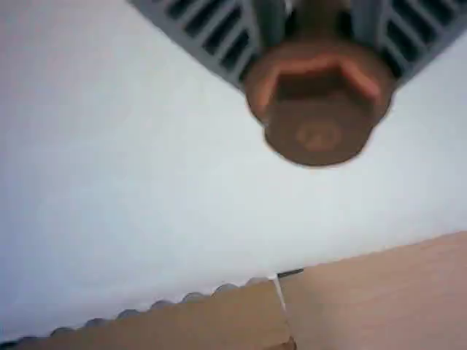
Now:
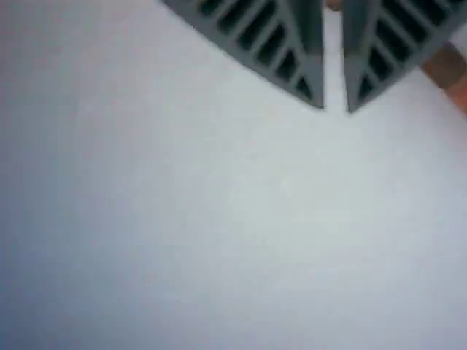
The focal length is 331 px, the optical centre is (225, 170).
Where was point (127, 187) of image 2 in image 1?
[176, 243]
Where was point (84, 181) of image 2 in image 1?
[145, 241]
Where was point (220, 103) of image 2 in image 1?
[239, 172]
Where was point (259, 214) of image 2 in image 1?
[272, 260]
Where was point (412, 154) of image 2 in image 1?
[385, 207]
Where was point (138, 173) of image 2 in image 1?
[183, 233]
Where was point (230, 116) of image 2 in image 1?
[247, 182]
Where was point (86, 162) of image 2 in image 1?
[145, 226]
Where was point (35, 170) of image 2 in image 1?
[110, 234]
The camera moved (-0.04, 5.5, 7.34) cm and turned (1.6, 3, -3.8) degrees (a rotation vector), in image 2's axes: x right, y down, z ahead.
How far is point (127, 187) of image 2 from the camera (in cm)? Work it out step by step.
Same point in image 1: (176, 243)
Lens distortion: small
Corrected for the turn = (176, 243) rotated by (-1.6, -3, 3.8) degrees = (153, 249)
Disparity in y = 249 − 187 = 62 px
Pixels from centre = 249 − 170 = 79 px
Depth = (focal length × move down − pixels from centre × move ahead) ÷ disparity = (331 × 5.5 − 79 × 7.34) ÷ 62 = (1820.5 − 579.86) ÷ 62 = 1240.64 ÷ 62 = 20.0 cm
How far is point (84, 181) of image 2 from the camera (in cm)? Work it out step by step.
Same point in image 1: (145, 241)
Lens distortion: small
Corrected for the turn = (145, 241) rotated by (-1.6, -3, 3.8) degrees = (121, 246)
Disparity in y = 246 − 181 = 65 px
Pixels from centre = 246 − 170 = 76 px
Depth = (focal length × move down − pixels from centre × move ahead) ÷ disparity = (331 × 5.5 − 76 × 7.34) ÷ 65 = (1820.5 − 557.84) ÷ 65 = 1262.66 ÷ 65 = 19.4 cm
